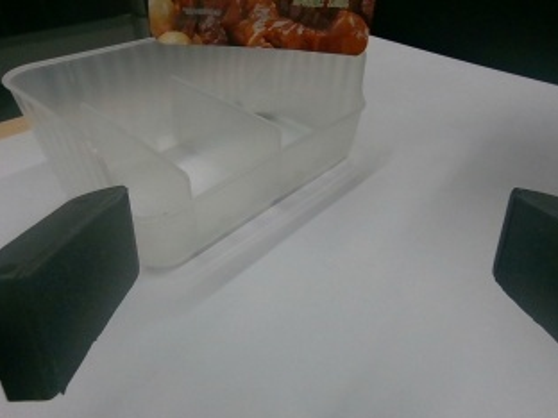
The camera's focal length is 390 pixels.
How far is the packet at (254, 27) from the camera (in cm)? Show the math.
Physical size ≈ 16.4 cm
Edges: (151, 27), (369, 27)
Size in the image = 369 - 151 = 218 px
Depth = focal length × physical size / size in the image = 390 × 16.4 / 218 = 29.3 cm
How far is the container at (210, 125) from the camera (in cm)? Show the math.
Physical size ≈ 22.6 cm
Edges: (45, 152), (347, 152)
Size in the image = 347 - 45 = 302 px
Depth = focal length × physical size / size in the image = 390 × 22.6 / 302 = 29.2 cm
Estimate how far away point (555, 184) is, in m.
0.344
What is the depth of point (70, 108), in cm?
26.7
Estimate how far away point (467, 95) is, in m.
0.497
